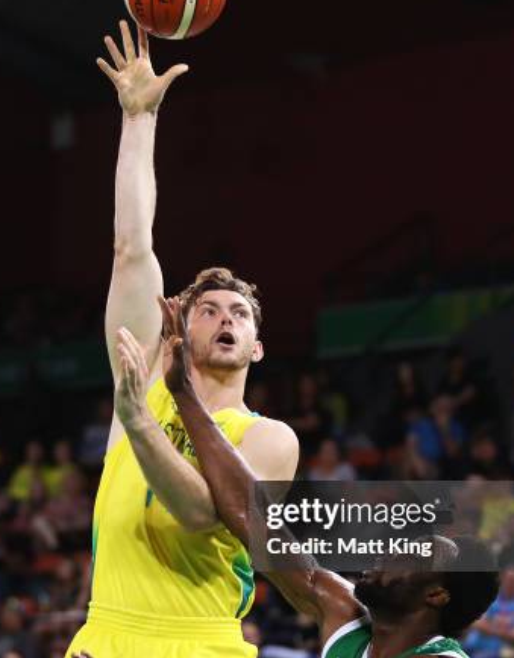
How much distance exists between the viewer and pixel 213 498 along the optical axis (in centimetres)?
437

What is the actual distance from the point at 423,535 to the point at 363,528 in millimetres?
684

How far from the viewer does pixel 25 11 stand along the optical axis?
18.7 meters

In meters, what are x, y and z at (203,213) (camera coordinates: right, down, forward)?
(-0.65, -1.43, 20.42)

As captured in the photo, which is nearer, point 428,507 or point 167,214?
point 428,507

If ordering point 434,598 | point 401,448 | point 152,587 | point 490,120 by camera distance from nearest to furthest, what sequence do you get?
point 434,598 < point 152,587 < point 401,448 < point 490,120

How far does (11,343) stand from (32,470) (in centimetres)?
425

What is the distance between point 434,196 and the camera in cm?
1830

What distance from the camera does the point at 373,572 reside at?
12.9ft

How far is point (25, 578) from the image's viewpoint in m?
13.8

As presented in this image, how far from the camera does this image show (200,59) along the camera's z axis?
66.9 ft

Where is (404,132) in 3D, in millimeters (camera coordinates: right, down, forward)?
(1669, -2228, 18835)

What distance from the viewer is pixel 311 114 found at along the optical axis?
19.8 metres

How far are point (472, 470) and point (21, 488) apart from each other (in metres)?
4.94

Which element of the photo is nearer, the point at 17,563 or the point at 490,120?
the point at 17,563

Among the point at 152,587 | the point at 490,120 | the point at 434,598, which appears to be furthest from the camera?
the point at 490,120

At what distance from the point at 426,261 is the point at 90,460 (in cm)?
391

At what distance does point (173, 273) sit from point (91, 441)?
4.23 metres

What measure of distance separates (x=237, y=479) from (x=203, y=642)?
1.83ft

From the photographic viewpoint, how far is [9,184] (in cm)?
2231

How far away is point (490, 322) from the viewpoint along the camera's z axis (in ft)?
47.3

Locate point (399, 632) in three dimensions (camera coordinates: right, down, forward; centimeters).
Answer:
(34, 73, 397)
